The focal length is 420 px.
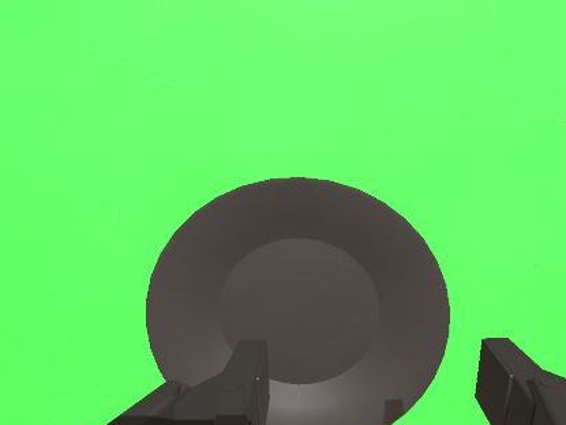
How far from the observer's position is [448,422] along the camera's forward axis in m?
0.268

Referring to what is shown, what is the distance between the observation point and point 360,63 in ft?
0.740

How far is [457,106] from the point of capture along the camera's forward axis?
8.88 inches

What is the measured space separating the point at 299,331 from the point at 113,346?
121 millimetres

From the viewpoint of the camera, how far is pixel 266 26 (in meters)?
0.226

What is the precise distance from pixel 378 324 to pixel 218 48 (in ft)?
0.599

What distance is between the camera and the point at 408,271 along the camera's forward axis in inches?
9.15

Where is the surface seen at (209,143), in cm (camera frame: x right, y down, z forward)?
(-4.0, -3.8, 24.1)

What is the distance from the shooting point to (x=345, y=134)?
0.767 ft

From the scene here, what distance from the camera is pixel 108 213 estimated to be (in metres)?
0.255

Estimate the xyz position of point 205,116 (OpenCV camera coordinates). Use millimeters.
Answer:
(-42, -52, 239)

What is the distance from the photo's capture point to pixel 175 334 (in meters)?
0.251
